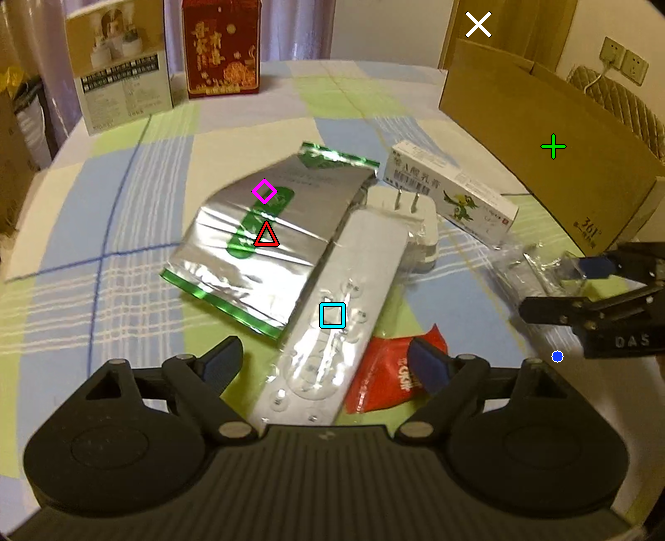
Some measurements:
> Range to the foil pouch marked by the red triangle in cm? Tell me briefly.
Looks like 18.0 centimeters.
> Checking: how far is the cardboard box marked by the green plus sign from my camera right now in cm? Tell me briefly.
26.0 centimeters, roughly.
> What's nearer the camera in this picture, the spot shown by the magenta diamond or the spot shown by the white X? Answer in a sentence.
I'd say the spot shown by the magenta diamond.
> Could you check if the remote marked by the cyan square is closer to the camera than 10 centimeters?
No
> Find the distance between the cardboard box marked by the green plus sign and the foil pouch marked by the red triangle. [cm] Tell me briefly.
Estimated: 32.2 centimeters.
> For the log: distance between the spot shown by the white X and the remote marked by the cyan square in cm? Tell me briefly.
Around 80.4 centimeters.
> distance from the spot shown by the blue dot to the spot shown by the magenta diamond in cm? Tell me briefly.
Somewhere around 24.8 centimeters.
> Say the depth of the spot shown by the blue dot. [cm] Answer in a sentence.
It's about 18.1 centimeters away.
